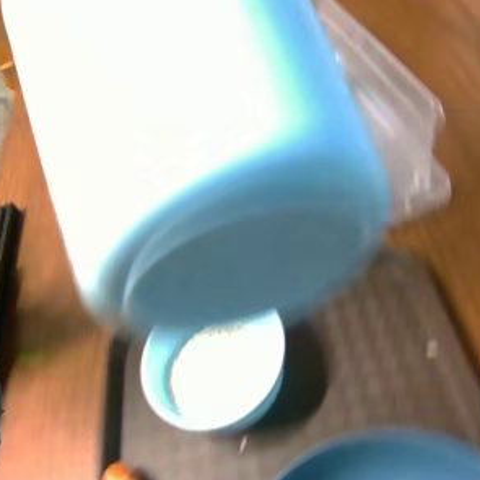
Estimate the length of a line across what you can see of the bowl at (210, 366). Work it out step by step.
True size ≈ 11.7 cm
Edge pixels: (142, 387), (282, 367)
Apparent size = √((282 - 142)² + (387 - 367)²) = 141 px
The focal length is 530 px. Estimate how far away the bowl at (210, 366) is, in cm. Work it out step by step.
Depth = focal length · true size / apparent size = 530 · 11.7 / 141 = 44.0 cm
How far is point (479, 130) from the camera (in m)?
0.568
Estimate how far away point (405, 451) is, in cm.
33.8
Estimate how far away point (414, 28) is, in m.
0.728
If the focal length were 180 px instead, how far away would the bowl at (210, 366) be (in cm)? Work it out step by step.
Depth = focal length · true size / apparent size = 180 · 11.7 / 141 = 14.9 cm
